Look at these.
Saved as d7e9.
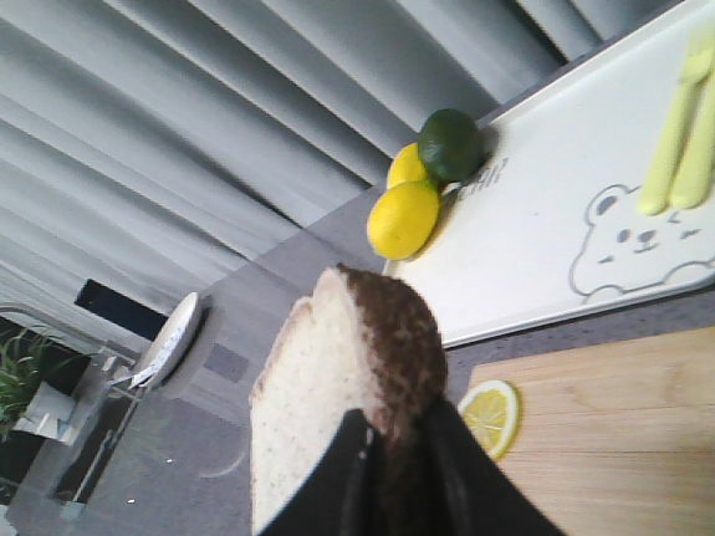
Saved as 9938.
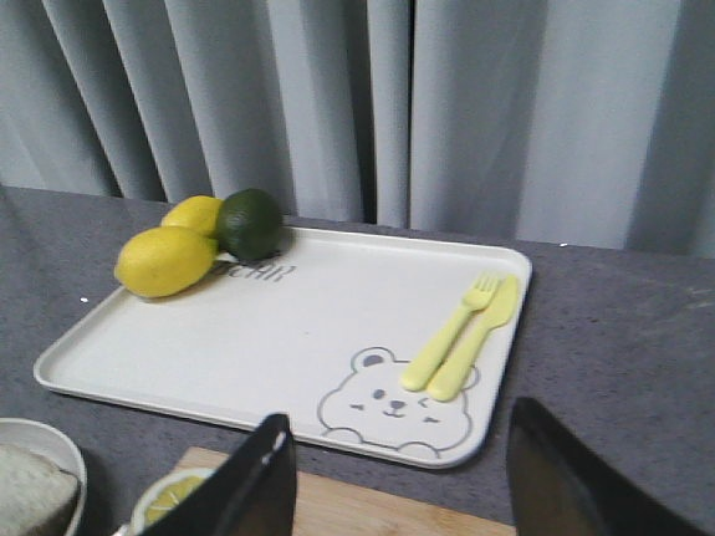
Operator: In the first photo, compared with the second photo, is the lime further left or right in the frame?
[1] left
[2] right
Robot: 2
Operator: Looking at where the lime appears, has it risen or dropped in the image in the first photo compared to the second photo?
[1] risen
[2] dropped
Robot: 1
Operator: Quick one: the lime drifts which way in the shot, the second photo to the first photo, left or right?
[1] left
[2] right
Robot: 2
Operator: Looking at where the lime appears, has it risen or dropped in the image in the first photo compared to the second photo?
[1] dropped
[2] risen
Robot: 2
